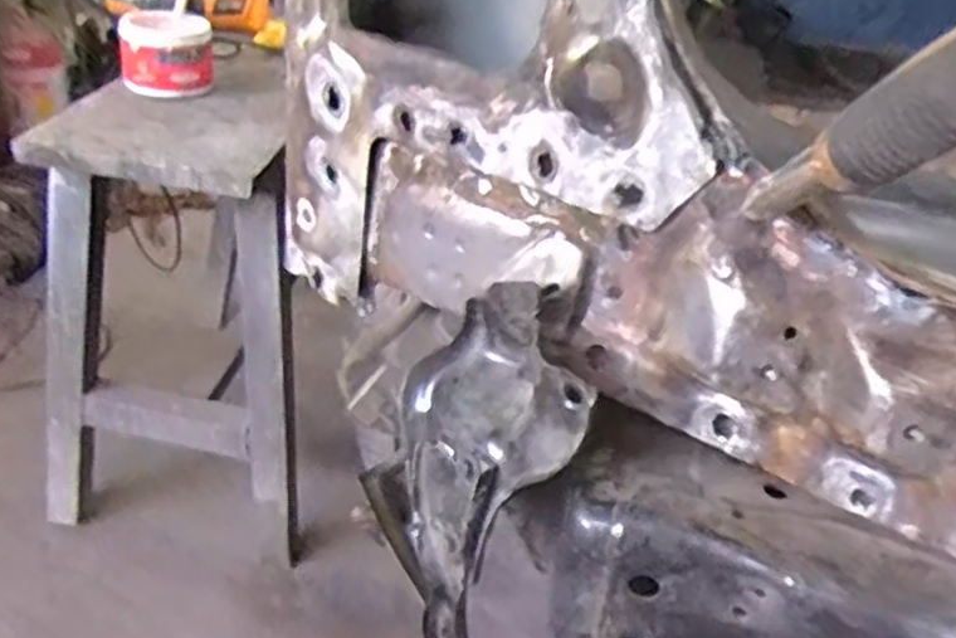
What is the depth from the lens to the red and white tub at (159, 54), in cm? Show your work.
Opposite edges: (118, 54), (213, 54)
Actual size across the line of sight ≈ 11.7 cm
Size in the image = 213 - 118 = 95 px
Focal length ≈ 870 px
Distance = focal length × actual size / size in the image = 870 × 11.7 / 95 = 107.1 cm
